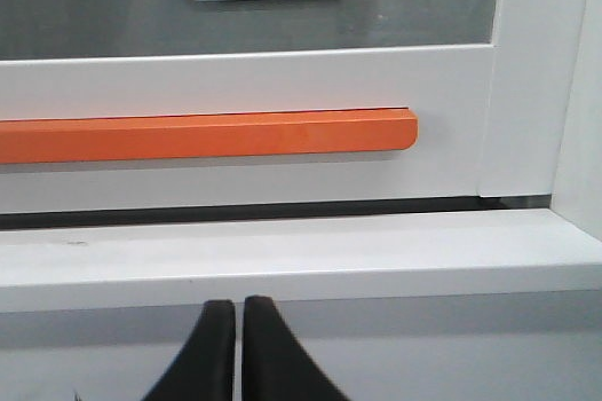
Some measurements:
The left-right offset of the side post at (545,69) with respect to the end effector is 7.9 inches right.
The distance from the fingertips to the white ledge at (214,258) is 9.5 inches.
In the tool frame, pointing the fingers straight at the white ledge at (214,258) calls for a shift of 0.5 inches left and 3.7 inches down.
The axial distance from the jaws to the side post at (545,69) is 10.5 inches.
